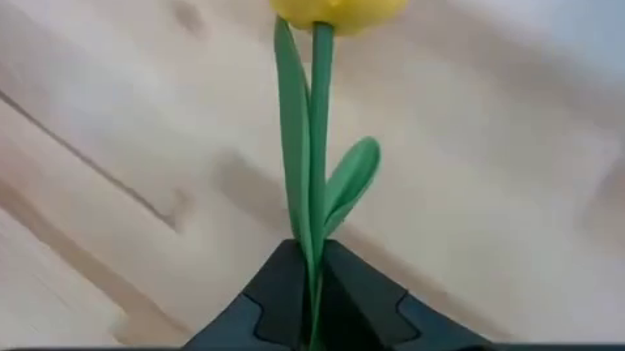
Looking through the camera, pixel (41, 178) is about 0.198 m away.
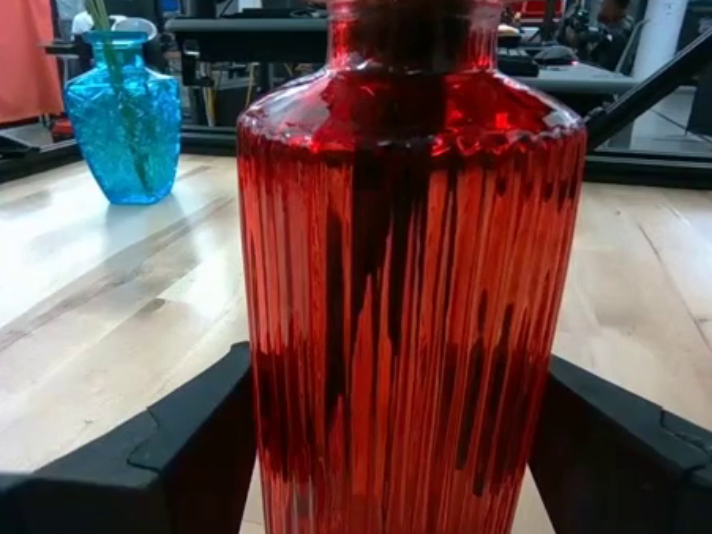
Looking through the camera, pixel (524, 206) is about 0.065 m away.
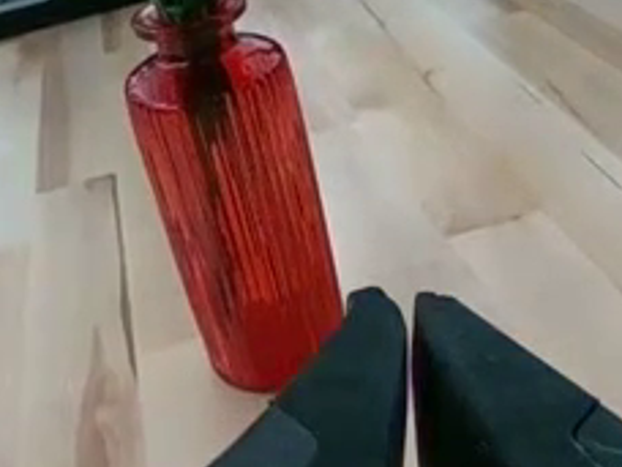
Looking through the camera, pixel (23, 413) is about 0.327 m away.
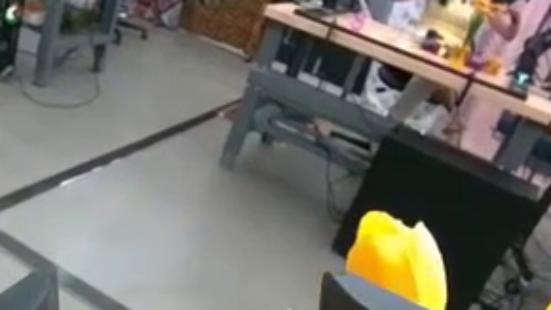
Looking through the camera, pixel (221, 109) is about 3.937 m away.
